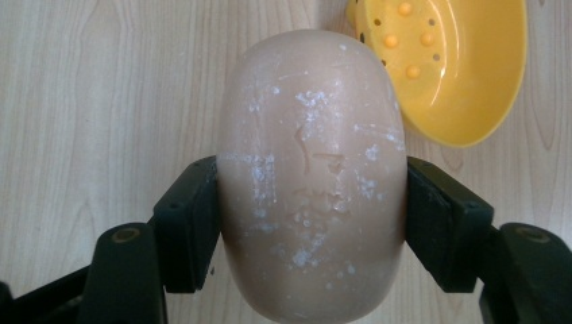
Prompt: Distance between the dish at column 452, row 61 and the spot at pixel column 304, row 182 please
1. 81 mm
2. 25 mm
3. 147 mm
4. 45 mm
Response: 3.

Prompt: What depth does the camera see the dish at column 452, row 61 at?
1. 168 mm
2. 347 mm
3. 82 mm
Response: 1.

Prompt: please estimate depth for the spot at pixel column 304, row 182
1. 114 mm
2. 72 mm
Response: 2.

Prompt: Check if the spot at pixel column 497, row 277 is closer to camera than the spot at pixel column 104, row 139.
1. Yes
2. No
Response: 1.

Prompt: The spot at pixel column 119, row 178 or the spot at pixel column 256, row 277: which one is farther away from the camera?
1. the spot at pixel column 256, row 277
2. the spot at pixel column 119, row 178
Response: 2.

Prompt: how far apart the spot at pixel column 201, row 197 and the spot at pixel column 320, row 131
1. 50 mm
2. 34 mm
3. 73 mm
Response: 2.

Prompt: What depth would a depth sensor at the camera report for the spot at pixel column 201, row 197?
1. 23 mm
2. 13 mm
3. 41 mm
4. 74 mm
Response: 4.

